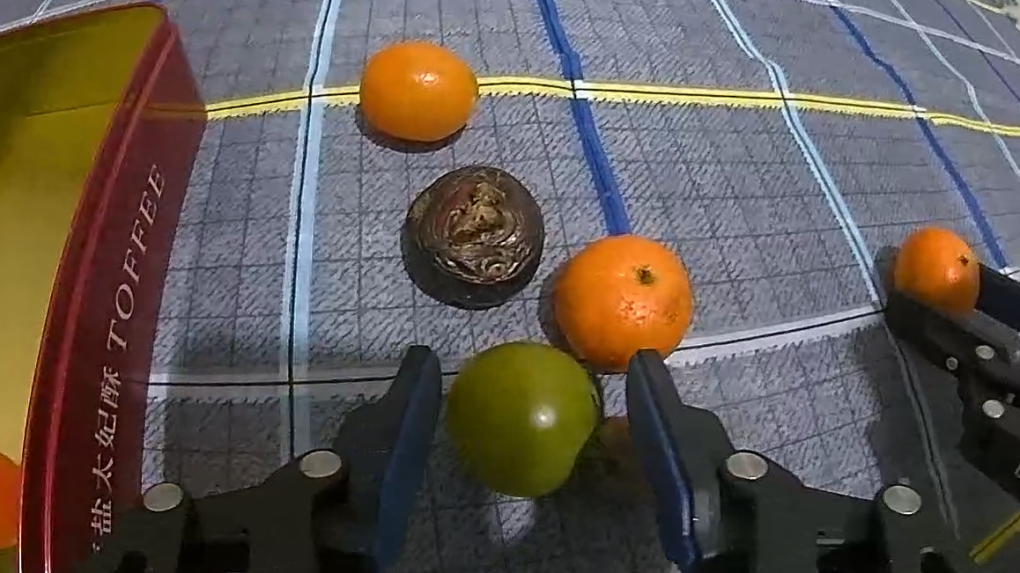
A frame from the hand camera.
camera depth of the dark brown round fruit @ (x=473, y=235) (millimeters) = 142
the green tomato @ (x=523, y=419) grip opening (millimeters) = 33
